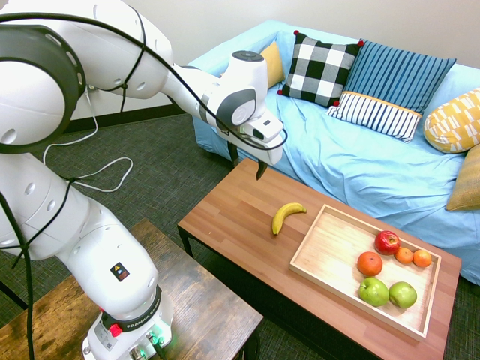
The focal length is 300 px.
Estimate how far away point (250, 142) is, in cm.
78.2
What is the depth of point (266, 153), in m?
0.76
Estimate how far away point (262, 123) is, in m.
0.72
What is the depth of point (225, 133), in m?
0.84
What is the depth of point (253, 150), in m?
0.79
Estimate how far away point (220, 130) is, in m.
0.85
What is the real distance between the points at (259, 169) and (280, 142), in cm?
12.4
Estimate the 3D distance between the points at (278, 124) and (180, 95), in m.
0.24
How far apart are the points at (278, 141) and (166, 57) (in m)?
0.39
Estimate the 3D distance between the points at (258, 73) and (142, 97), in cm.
28.5
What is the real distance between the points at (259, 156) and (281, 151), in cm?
6.5
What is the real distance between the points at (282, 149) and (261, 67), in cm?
21.5
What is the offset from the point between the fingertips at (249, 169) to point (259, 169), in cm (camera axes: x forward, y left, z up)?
-5.6, -2.8, -0.4
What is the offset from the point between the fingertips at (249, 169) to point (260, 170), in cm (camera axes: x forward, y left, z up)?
-5.6, -3.0, -0.6
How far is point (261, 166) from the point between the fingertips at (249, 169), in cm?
7.6
